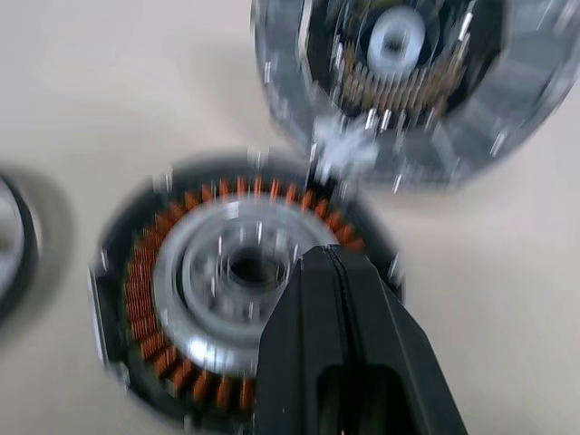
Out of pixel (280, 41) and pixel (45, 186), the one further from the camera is pixel (45, 186).
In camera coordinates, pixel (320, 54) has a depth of 11.7 centimetres.
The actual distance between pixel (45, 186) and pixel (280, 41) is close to 10.8 centimetres.
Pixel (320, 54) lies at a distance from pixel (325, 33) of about 0.7 centimetres.
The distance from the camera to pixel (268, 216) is 12.3 centimetres.
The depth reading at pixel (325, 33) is 11.4 centimetres.
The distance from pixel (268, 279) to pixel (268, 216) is 2.3 centimetres.
